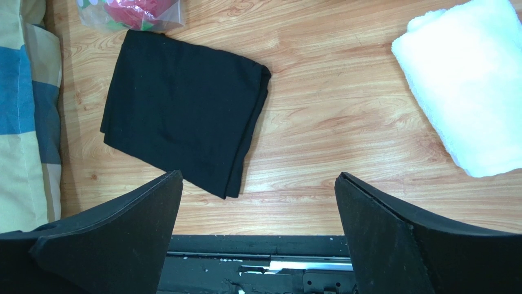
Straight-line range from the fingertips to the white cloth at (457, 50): 27.1 cm.
